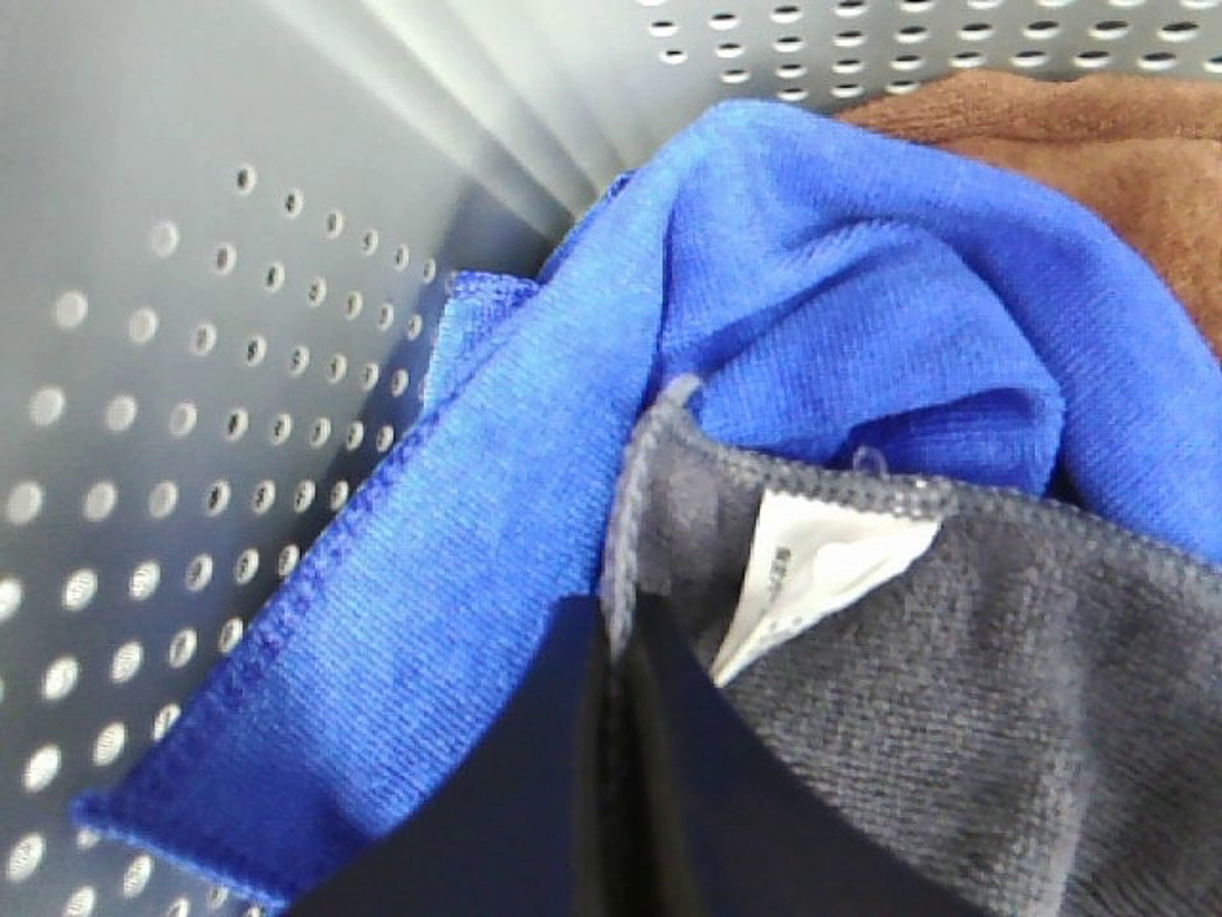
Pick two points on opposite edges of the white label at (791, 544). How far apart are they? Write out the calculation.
True size ~ 1.8 cm
Opposite edges: (761, 497), (834, 611)
Apparent size = sqrt((834 - 761)**2 + (611 - 497)**2) = 135 px
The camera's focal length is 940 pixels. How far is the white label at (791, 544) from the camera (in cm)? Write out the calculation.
Depth = focal length * true size / apparent size = 940 * 1.8 / 135 = 12.5 cm
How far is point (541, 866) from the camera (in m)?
0.064
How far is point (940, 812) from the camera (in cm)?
11.9
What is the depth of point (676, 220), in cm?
14.6
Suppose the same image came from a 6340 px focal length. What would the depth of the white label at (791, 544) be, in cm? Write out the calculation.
Depth = focal length * true size / apparent size = 6340 * 1.8 / 135 = 84.5 cm
